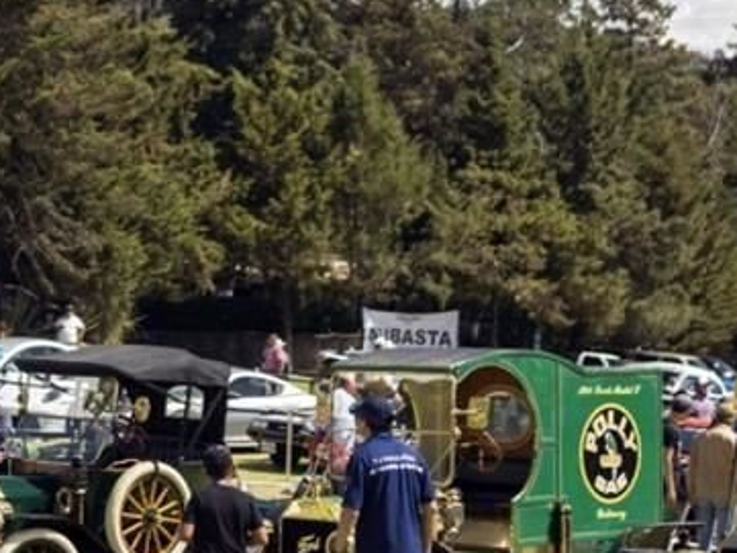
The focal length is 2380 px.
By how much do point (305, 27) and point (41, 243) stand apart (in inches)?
659

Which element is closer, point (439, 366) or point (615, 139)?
point (439, 366)

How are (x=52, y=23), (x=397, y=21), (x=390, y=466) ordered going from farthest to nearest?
1. (x=397, y=21)
2. (x=52, y=23)
3. (x=390, y=466)

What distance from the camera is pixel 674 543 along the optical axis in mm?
15414

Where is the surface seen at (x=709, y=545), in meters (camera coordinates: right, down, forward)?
(2.25, 1.78, 16.21)

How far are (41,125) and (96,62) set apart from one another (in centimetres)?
216

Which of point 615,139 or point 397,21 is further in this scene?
point 397,21

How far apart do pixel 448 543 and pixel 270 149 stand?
150ft

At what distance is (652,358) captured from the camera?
58022 mm

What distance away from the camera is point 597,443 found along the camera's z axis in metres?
16.7

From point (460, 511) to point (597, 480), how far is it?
4.31 feet

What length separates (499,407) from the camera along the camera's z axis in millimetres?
16691

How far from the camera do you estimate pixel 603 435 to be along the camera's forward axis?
1676cm

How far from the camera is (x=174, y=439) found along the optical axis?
18.8 metres

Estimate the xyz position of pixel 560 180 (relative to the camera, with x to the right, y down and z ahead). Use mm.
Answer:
(5222, -2631, 65687)

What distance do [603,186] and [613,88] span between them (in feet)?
9.40

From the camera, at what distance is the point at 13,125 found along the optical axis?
55.4 metres

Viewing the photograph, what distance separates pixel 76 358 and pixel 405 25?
5984 cm

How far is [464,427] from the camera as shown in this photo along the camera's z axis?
16.8m

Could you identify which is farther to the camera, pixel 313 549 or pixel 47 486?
pixel 47 486

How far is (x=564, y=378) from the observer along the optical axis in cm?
1648

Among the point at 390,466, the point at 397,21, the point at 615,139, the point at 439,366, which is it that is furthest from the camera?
the point at 397,21

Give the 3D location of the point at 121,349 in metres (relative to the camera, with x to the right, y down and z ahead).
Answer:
(-1.96, 0.59, 18.93)
